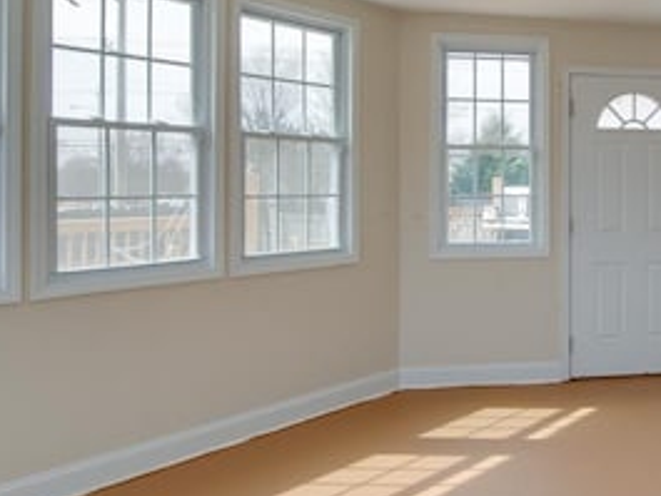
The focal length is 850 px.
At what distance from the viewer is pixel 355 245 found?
5.26 meters

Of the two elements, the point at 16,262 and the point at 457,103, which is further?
the point at 457,103

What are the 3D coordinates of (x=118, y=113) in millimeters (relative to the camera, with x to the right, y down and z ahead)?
(-944, -625, 4126)

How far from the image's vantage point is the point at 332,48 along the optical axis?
5.18 meters

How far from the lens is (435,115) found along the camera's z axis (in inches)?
216

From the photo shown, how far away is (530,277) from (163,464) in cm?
260

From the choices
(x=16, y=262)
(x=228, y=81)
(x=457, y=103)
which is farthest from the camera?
(x=457, y=103)

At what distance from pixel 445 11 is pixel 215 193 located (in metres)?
2.02

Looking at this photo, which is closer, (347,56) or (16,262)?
(16,262)

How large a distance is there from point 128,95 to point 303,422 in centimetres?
201

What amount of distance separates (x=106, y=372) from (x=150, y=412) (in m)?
0.32

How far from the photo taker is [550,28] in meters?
5.48

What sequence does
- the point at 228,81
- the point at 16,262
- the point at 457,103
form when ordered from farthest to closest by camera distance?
the point at 457,103, the point at 228,81, the point at 16,262

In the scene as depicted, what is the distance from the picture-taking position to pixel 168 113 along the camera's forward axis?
14.2ft

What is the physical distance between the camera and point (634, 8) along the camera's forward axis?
5034 millimetres

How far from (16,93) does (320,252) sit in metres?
1.96

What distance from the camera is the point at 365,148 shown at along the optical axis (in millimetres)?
5295

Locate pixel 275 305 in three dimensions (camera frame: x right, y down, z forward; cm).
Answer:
(-28, 31, 482)

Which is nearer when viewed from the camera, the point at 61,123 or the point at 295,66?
the point at 61,123

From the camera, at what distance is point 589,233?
220 inches

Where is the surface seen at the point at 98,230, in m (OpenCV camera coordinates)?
(-1.01, -0.09, 4.08)

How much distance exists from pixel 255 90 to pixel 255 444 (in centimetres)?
187

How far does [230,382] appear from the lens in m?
4.61
